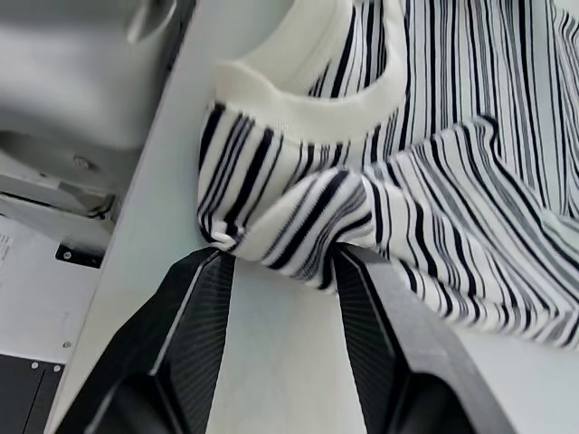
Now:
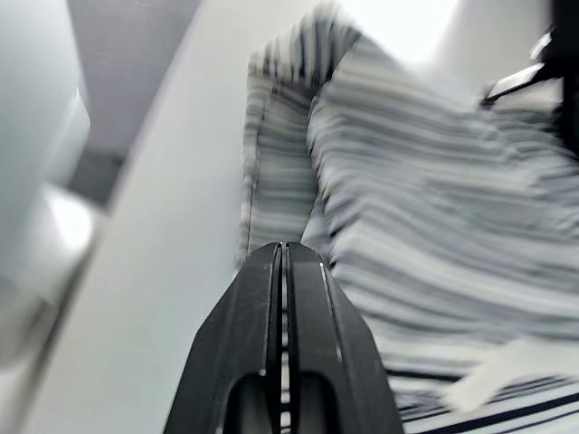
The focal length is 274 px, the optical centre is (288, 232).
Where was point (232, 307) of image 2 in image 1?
on the gripper
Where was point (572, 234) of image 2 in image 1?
out of view
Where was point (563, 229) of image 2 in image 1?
out of view
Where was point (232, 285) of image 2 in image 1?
on the gripper
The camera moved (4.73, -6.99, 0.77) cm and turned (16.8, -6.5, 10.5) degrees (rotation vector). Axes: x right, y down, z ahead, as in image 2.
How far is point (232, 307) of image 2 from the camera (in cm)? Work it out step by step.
Same point in image 1: it moves with the camera, so can't triangulate
Estimated depth ≈ 6.3 cm
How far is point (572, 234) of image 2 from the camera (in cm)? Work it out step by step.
Same point in image 1: out of view, so can't triangulate
Estimated depth ≈ 19.5 cm
